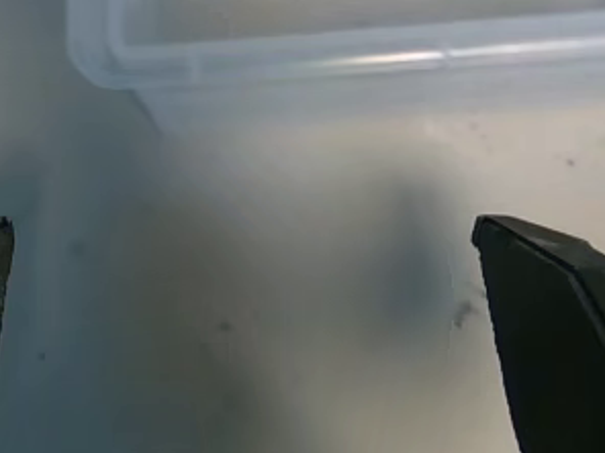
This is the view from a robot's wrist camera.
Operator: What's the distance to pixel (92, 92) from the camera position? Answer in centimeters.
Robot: 17.4
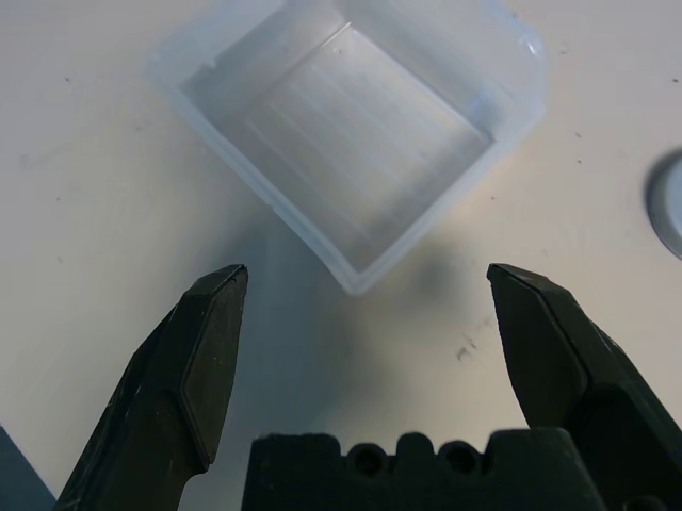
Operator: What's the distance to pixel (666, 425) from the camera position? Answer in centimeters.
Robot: 6.8
